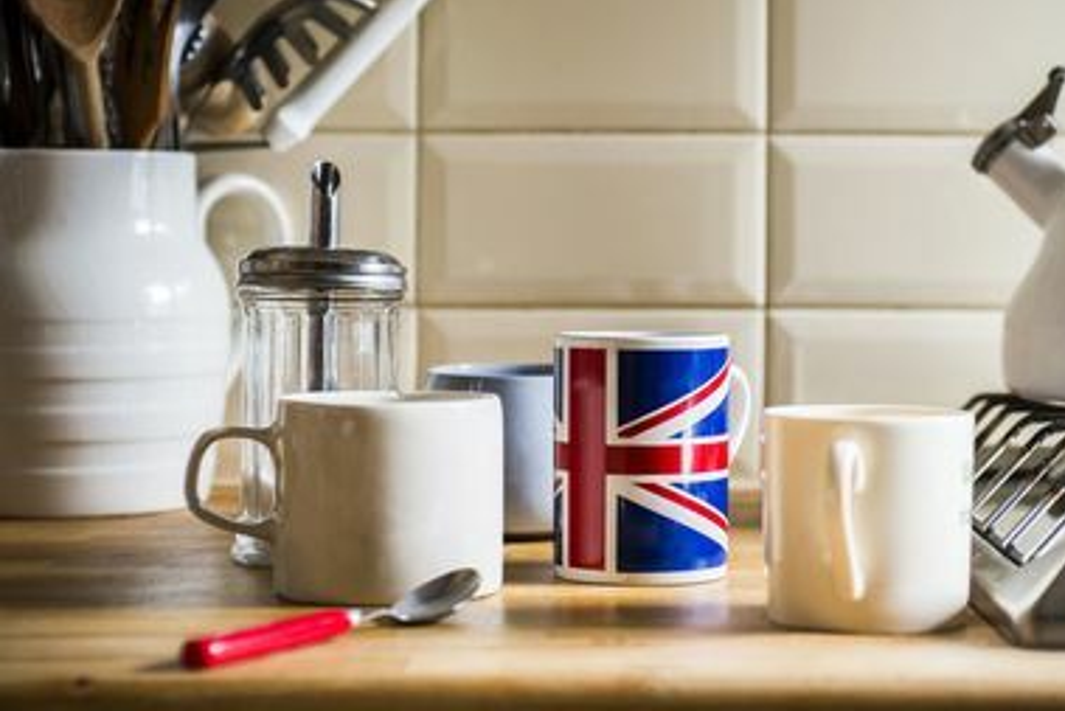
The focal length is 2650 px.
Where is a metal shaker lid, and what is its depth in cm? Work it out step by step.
Pixel: (324, 254)
Opposite edges: (245, 257), (406, 271)
Span in the image = √((406 - 245)² + (271 - 257)²) = 162 px
Real span ≈ 6.9 cm
Distance from the camera = focal length · real span / span in the image = 2650 · 6.9 / 162 = 112.9 cm
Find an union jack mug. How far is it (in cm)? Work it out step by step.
Pixel: (644, 456)
Opposite edges: (633, 583), (656, 333)
Span in the image = √((656 - 633)² + (583 - 333)²) = 251 px
Real span ≈ 10.5 cm
Distance from the camera = focal length · real span / span in the image = 2650 · 10.5 / 251 = 110.9 cm
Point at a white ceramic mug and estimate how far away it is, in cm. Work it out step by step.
Pixel: (375, 493)
Opposite edges: (189, 507), (498, 484)
Span in the image = √((498 - 189)² + (507 - 484)²) = 310 px
Real span ≈ 12.2 cm
Distance from the camera = focal length · real span / span in the image = 2650 · 12.2 / 310 = 104.3 cm
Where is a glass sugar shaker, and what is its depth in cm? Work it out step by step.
Pixel: (310, 333)
Opposite edges: (240, 563), (335, 167)
Span in the image = √((335 - 240)² + (563 - 167)²) = 407 px
Real span ≈ 18.5 cm
Distance from the camera = focal length · real span / span in the image = 2650 · 18.5 / 407 = 120.5 cm
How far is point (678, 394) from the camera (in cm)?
111.3
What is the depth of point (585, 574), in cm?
111.1
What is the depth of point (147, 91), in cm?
127.5
